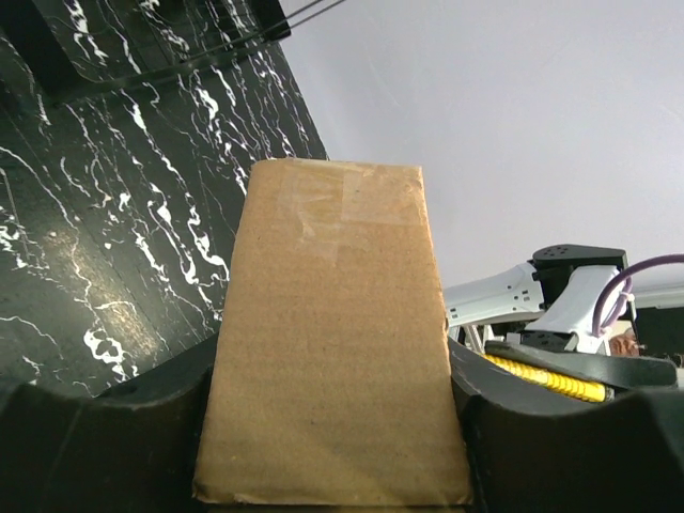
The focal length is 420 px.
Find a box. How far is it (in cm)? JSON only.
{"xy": [331, 410], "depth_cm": 8.3}
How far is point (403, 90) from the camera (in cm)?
77.3
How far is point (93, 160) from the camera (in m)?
0.407
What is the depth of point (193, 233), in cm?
50.1
